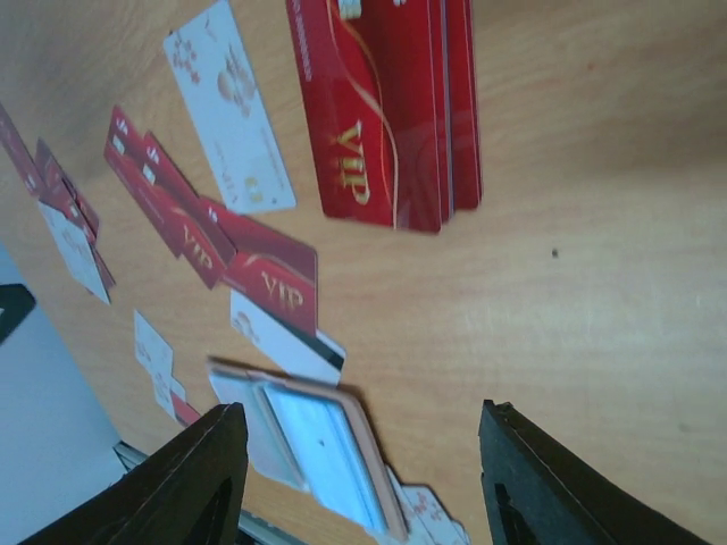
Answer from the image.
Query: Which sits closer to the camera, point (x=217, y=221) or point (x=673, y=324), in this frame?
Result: point (x=673, y=324)
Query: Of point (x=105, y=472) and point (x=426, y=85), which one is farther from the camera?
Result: point (x=105, y=472)
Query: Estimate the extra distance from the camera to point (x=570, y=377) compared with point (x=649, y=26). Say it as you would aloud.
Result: five centimetres
